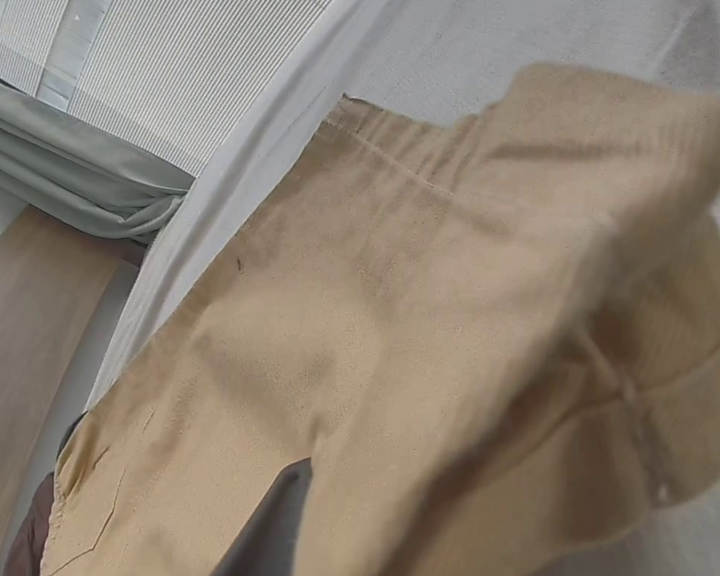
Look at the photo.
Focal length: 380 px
Question: From this vantage point, how far off is the spot at (81, 138)?
Answer: 0.959 m

Question: So which is further, the spot at (41, 359) or the spot at (36, 456)?
Answer: the spot at (41, 359)

Question: What's the distance from my viewpoint to the spot at (168, 149)?
Answer: 1.159 m

Question: what is distance of the spot at (88, 82) to the camera
Answer: 0.955 m

Question: Estimate the distance from the camera to the spot at (152, 384).
Answer: 0.256 m

Question: Distance of the spot at (152, 384) relative to the spot at (88, 82)?
Answer: 1.237 m

Question: Let me know the depth of the spot at (94, 191).
Answer: 1.037 m

